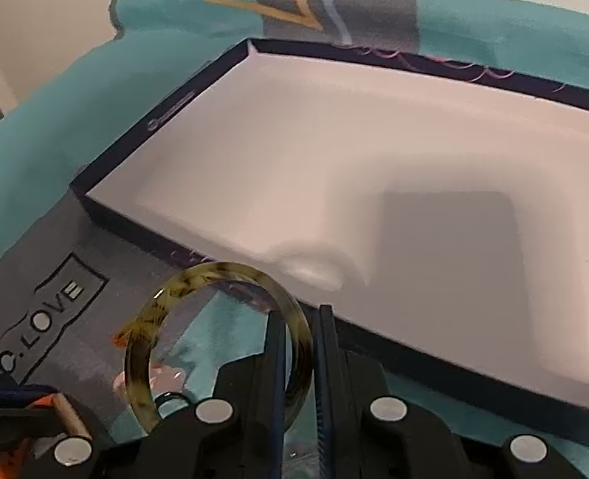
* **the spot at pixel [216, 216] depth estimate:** 9.8 inches.
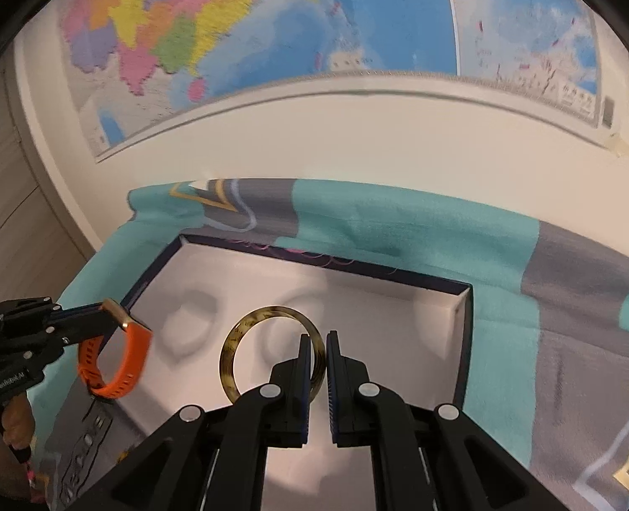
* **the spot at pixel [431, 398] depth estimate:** 5.2 inches.
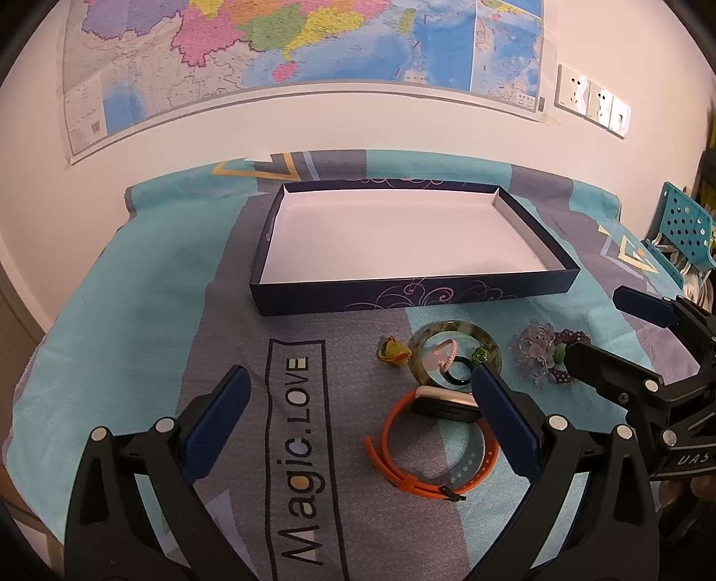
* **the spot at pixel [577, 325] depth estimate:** 7.7 inches.
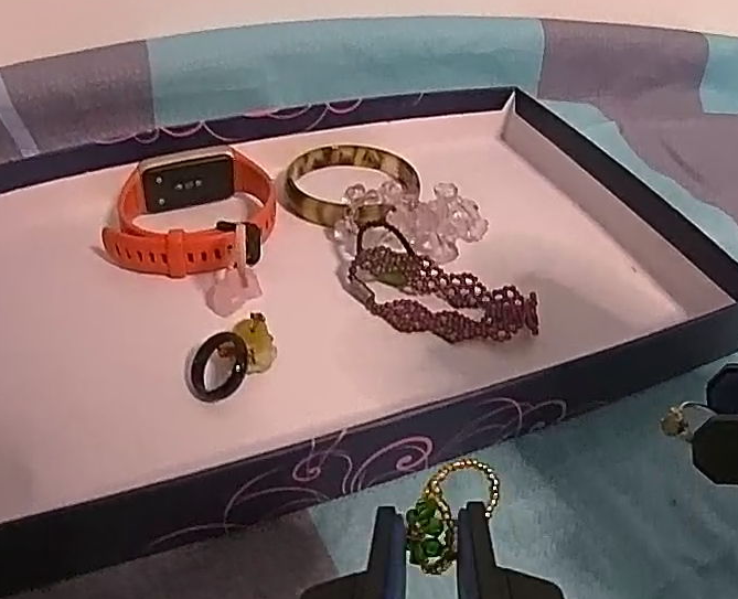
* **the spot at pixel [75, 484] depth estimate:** 7.1 inches.
